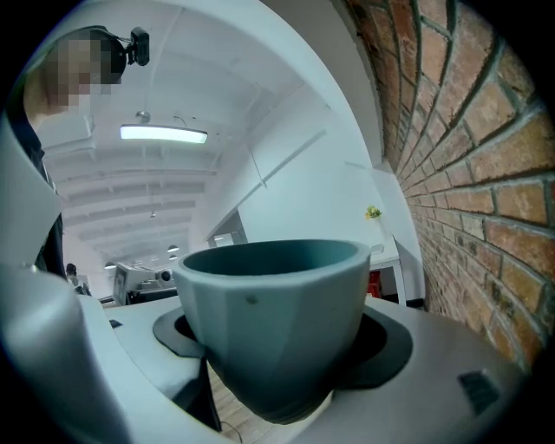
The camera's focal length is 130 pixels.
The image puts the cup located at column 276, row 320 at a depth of 0.05 m.
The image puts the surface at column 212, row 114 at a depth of 1.43 m.
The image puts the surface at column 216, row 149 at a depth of 2.21 m.
